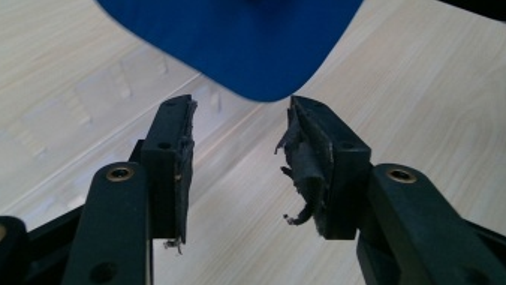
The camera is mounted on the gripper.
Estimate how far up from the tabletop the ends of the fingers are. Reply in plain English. The fingertips are 0.141 m off the tabletop.
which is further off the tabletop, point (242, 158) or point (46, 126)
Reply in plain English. Of point (242, 158) and point (46, 126), point (46, 126) is higher.
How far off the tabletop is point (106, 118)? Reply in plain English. Measured up from the tabletop, point (106, 118) is at 0.015 m.
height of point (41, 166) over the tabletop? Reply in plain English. Point (41, 166) is 0.019 m above the tabletop.
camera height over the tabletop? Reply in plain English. The lens's height over the tabletop is 0.231 m.
